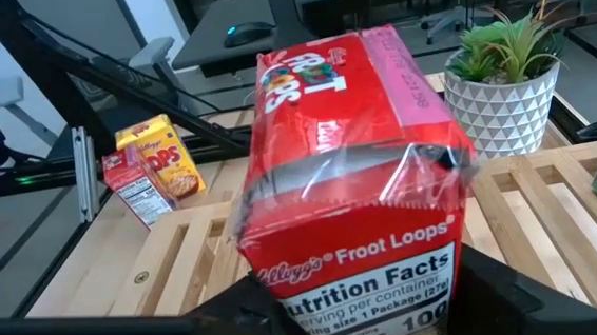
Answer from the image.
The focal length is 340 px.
### Vertical offset of the pink-red box at (352,175) w.r.t. gripper axis, end-effector frame. No need to be exact.
Up 0.04 m.

### How far is the pink-red box at (352,175) from where the picture was taken? No need to be exact.
0.06 m.

### Side offset from my fingertips to the pink-red box at (352,175)? No need to be exact.
Left 0.01 m.

